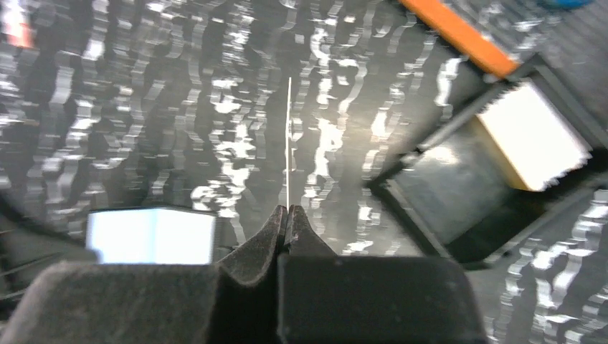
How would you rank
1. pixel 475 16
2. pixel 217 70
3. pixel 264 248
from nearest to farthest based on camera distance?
pixel 264 248
pixel 475 16
pixel 217 70

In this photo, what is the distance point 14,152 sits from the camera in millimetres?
423

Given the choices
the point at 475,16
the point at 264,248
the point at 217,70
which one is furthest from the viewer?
the point at 217,70

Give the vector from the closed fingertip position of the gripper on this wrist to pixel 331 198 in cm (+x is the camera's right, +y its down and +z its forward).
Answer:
(3.9, 1.0, 20.9)

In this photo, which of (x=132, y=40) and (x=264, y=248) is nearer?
(x=264, y=248)

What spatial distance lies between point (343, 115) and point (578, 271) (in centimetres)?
29.8

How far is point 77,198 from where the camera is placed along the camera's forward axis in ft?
1.349

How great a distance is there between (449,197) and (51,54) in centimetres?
52.9

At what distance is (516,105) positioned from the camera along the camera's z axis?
10.71 inches

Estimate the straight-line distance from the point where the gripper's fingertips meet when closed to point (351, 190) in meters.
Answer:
0.214

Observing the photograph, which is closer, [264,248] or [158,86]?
[264,248]

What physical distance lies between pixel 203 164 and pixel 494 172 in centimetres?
32.9

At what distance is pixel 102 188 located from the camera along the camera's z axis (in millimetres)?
405

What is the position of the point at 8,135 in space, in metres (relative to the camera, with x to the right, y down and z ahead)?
(-0.408, -0.055, 0.423)

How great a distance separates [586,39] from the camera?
1.001ft

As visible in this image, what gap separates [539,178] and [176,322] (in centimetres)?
32.9

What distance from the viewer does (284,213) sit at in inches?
5.06

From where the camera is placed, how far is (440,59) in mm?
331

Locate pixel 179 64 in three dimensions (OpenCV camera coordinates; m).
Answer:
(-0.153, -0.135, 0.379)

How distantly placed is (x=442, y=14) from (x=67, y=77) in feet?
1.514

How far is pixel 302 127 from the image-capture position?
35.9 cm

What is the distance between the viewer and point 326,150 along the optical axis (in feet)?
1.168

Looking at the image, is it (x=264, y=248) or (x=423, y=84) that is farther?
(x=423, y=84)

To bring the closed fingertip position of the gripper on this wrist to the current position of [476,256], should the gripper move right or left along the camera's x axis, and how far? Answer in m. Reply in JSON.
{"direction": "right", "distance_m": 0.163}

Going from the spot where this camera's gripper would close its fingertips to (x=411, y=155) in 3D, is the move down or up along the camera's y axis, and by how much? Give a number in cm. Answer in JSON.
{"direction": "up", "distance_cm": 3.5}

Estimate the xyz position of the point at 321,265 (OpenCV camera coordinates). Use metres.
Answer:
(0.002, 0.010, 0.033)

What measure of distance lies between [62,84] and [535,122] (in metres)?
0.546
